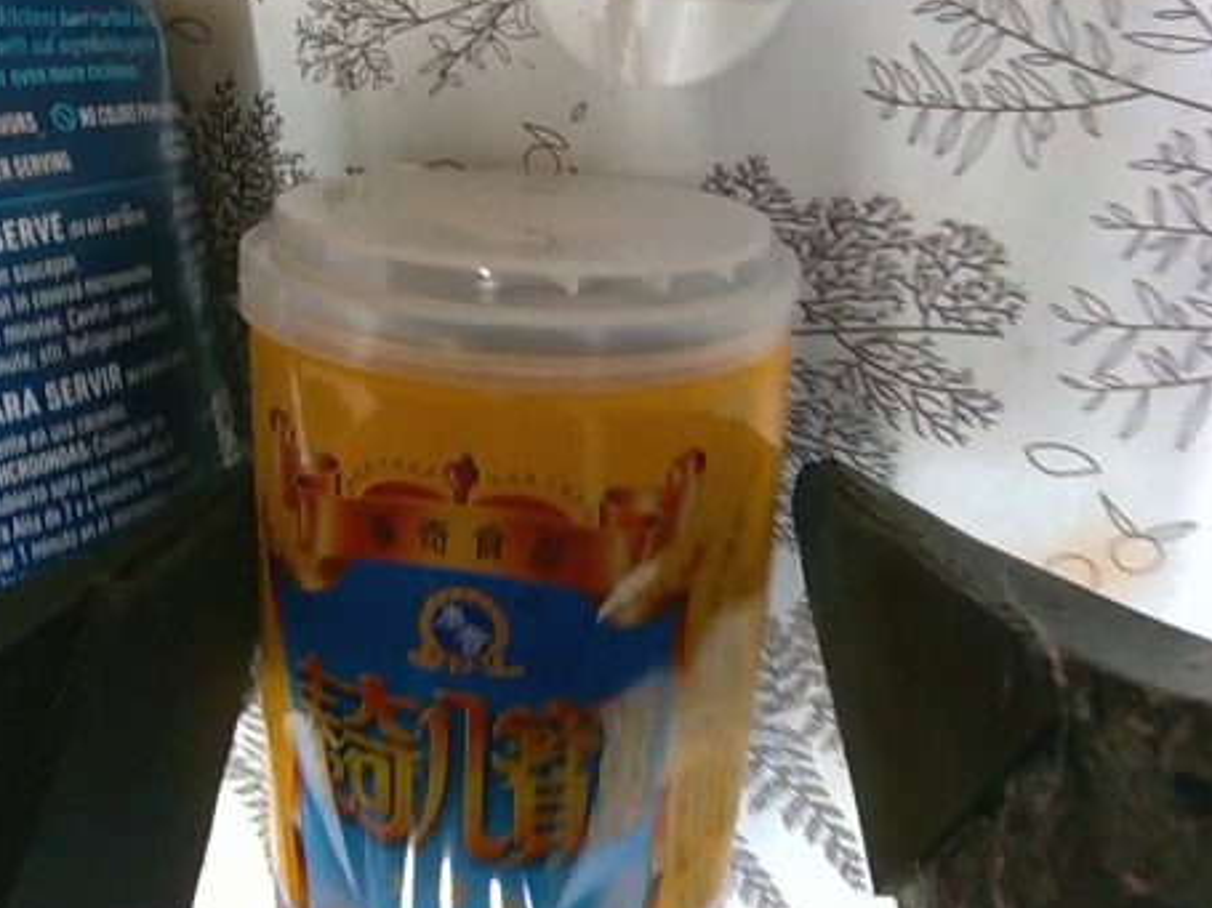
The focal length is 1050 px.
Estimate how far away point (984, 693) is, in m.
0.095
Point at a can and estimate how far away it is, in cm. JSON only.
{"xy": [520, 374], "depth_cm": 10.0}
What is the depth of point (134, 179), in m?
0.139
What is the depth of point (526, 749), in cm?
11.2
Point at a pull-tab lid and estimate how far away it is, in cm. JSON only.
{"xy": [472, 278], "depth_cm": 10.2}
